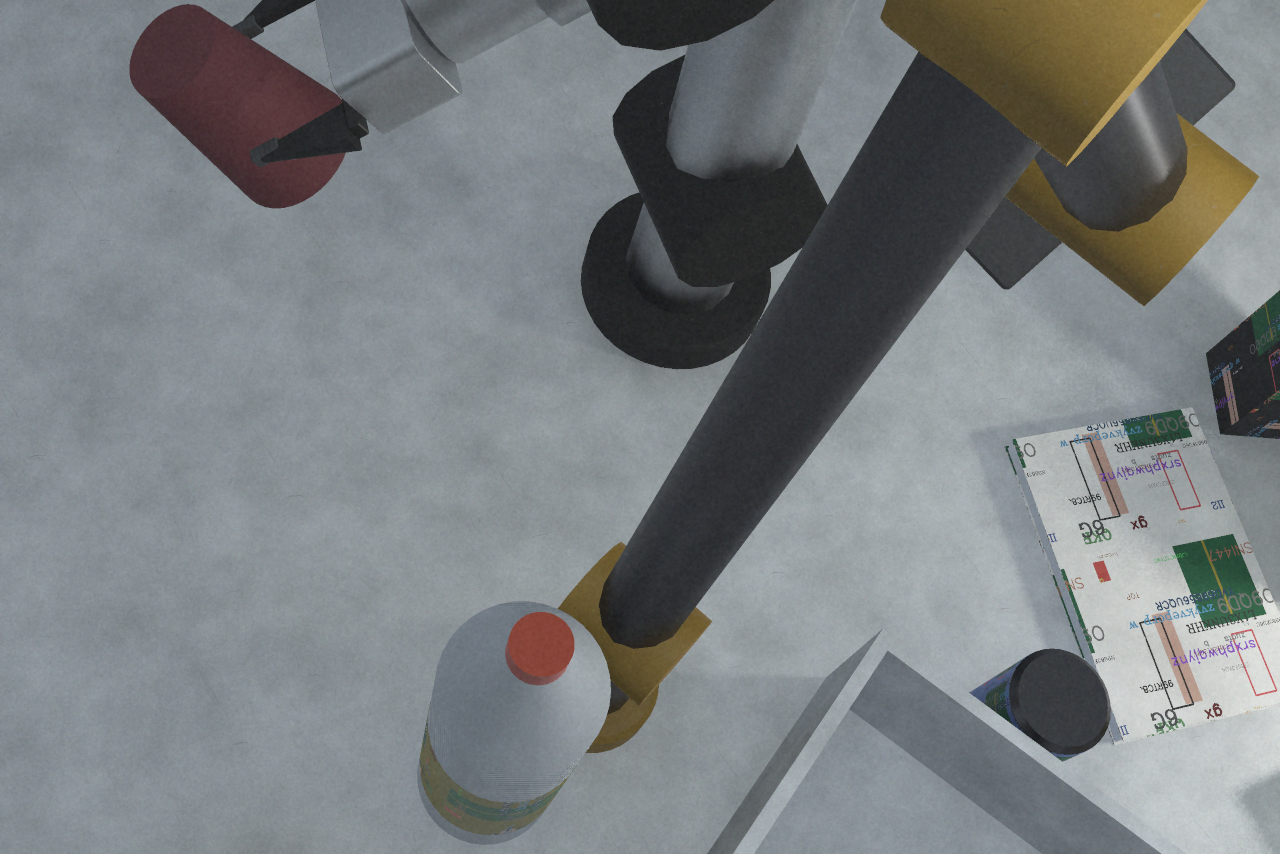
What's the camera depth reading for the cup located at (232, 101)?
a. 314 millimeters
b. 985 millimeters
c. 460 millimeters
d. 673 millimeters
d
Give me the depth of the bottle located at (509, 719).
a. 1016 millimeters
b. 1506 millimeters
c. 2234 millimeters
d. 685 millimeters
d
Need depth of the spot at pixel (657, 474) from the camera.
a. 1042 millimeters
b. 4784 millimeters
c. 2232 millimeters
a
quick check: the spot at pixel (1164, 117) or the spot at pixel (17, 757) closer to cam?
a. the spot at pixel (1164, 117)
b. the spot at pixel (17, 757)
a
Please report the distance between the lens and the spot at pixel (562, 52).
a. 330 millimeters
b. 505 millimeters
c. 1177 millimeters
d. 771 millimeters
c
